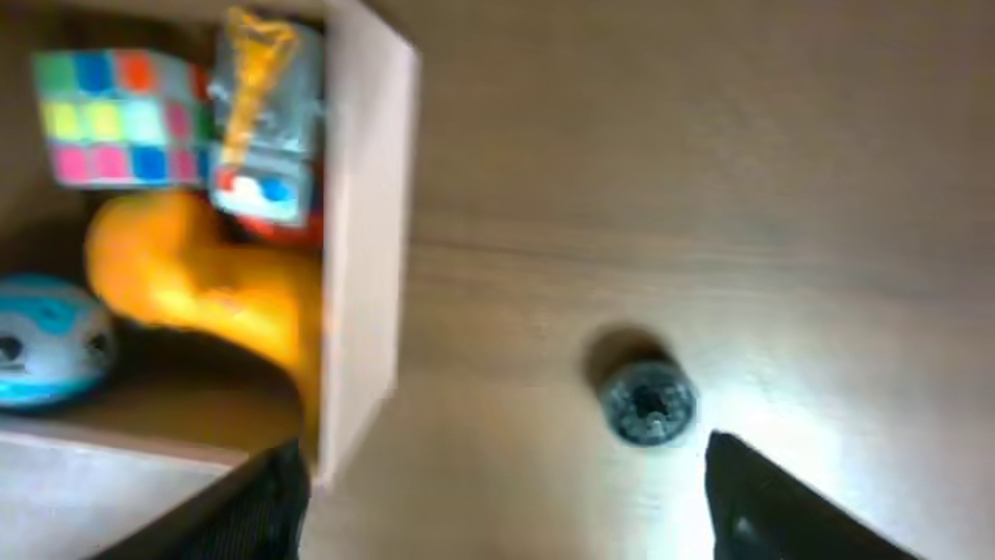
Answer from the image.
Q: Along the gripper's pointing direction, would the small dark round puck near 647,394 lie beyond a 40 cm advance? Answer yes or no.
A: No.
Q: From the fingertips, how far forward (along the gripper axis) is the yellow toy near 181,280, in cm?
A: 13.9
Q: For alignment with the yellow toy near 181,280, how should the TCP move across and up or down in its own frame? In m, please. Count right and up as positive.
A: [-0.147, -0.027]
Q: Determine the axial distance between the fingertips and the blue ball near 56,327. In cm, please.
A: 12.0
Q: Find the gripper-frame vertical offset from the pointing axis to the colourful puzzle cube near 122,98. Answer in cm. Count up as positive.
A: 5.2
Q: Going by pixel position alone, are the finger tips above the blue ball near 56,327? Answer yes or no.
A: No.
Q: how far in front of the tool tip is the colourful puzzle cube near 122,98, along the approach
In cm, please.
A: 15.6
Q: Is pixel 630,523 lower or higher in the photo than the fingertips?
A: Lower.
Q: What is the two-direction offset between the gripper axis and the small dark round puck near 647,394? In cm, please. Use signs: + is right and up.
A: [8.2, -9.8]
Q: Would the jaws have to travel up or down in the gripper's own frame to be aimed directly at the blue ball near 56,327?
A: down
